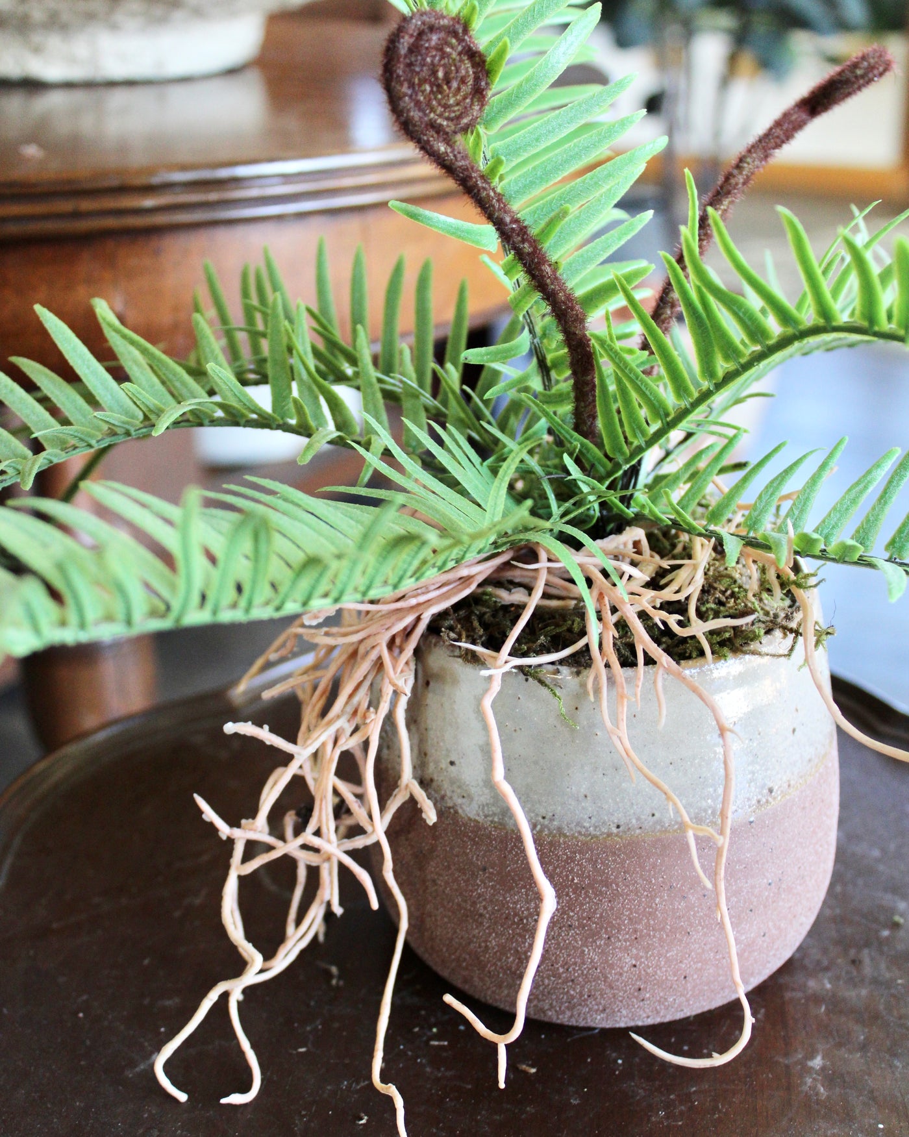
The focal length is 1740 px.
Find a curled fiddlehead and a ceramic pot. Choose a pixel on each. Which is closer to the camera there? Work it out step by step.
Curled fiddlehead: pixel (437, 127), depth ~ 49.5 cm
Ceramic pot: pixel (615, 836), depth ~ 55.2 cm
Comparison: 49.5 < 55.2
Answer: curled fiddlehead
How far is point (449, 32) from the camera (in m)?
0.49
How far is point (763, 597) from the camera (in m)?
0.58
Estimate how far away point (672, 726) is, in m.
0.55
